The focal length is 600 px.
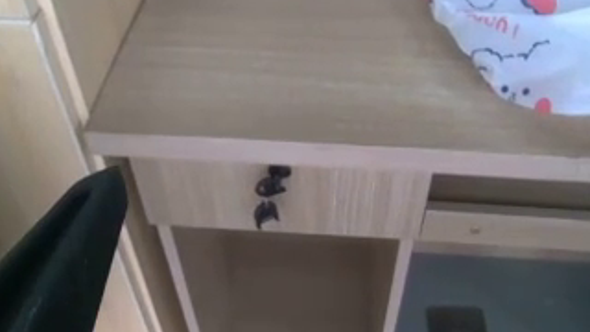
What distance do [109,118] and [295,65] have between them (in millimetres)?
176

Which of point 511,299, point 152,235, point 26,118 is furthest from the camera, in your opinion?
point 511,299

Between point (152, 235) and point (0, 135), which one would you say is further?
point (152, 235)

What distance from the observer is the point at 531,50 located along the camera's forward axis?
0.499 meters

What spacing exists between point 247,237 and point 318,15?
0.521 metres

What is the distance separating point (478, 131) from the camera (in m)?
0.515

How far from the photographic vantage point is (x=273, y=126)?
1.698 feet

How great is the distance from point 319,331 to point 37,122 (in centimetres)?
59.6

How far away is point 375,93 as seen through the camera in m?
0.547

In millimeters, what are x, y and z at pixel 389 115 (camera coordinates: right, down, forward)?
(82, -43, 528)

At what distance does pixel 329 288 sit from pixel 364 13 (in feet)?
1.697

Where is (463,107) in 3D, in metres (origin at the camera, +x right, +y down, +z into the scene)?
(0.148, -0.050, 0.534)

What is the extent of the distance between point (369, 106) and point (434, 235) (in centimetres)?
15.3

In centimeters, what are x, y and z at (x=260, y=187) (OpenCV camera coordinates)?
(-3.1, 2.0, 54.4)

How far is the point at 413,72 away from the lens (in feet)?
1.862

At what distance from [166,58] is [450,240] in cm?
32.9

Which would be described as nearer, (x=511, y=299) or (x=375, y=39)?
(x=375, y=39)

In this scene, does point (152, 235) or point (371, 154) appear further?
point (152, 235)

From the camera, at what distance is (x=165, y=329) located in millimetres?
760

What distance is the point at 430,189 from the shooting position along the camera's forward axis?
0.579 meters

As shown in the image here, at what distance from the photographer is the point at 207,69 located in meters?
0.568

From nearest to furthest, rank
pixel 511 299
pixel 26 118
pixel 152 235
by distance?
pixel 26 118 < pixel 152 235 < pixel 511 299

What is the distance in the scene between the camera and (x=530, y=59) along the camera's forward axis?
0.501 meters
